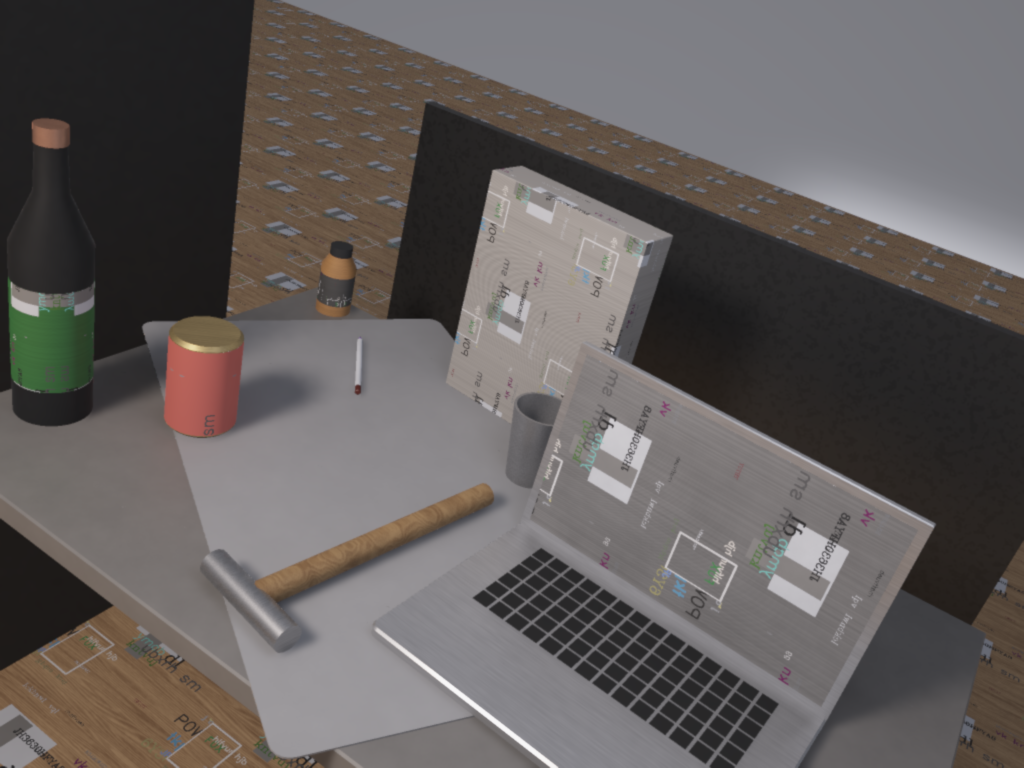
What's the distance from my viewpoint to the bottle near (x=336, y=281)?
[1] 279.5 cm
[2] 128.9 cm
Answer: 2
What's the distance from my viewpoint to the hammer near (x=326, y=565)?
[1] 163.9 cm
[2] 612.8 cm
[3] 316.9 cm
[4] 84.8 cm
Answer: 4
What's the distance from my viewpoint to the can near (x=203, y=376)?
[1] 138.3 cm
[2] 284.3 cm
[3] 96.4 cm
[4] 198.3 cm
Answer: 3
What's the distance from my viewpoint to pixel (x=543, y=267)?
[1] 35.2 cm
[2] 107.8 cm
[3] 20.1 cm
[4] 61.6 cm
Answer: 2
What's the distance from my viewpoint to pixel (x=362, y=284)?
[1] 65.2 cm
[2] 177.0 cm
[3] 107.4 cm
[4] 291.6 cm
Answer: 4
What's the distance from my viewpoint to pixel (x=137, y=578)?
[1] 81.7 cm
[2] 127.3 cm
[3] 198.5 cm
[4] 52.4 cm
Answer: 1
